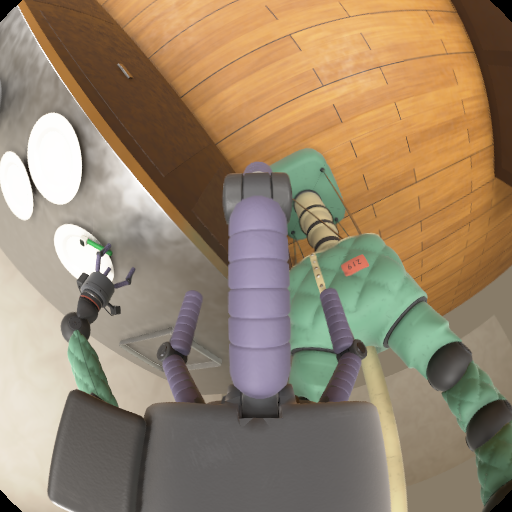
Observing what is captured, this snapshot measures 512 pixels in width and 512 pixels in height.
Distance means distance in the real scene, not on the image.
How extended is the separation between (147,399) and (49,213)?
229.5cm

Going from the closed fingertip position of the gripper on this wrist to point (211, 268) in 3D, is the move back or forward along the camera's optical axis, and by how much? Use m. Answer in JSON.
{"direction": "forward", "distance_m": 0.416}

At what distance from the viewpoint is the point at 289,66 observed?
32.99 inches

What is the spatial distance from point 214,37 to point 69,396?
1.471 meters

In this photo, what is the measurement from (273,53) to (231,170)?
788 mm

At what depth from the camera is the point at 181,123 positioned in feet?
2.595

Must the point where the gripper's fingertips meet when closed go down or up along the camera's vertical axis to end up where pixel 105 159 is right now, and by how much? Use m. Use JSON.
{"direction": "up", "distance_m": 0.225}

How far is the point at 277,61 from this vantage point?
0.821 metres

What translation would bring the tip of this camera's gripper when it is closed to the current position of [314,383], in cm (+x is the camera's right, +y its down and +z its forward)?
(12.8, 28.0, 26.2)

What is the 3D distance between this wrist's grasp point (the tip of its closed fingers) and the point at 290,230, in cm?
120.8

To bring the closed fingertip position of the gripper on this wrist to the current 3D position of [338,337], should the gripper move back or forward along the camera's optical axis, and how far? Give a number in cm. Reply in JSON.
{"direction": "back", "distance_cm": 1.9}

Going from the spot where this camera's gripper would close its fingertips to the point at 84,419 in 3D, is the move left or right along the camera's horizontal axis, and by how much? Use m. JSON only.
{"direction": "left", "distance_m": 0.043}

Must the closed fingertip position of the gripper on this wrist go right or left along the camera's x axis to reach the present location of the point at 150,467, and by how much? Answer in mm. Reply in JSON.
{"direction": "left", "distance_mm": 27}

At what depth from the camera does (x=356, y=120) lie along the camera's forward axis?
1016 millimetres

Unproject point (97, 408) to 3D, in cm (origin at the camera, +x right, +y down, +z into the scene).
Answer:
(-3.8, 3.6, 3.0)

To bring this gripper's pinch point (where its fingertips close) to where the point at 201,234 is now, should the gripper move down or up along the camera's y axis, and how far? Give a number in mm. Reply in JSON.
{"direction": "up", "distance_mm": 68}

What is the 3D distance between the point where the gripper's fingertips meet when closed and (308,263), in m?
0.475

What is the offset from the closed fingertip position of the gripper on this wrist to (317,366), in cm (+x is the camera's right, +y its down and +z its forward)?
(13.9, 25.0, 28.9)

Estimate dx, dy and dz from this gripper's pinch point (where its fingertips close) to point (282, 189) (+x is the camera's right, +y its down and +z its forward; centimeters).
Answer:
(0.3, -2.1, -8.7)

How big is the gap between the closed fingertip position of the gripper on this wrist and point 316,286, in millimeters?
401
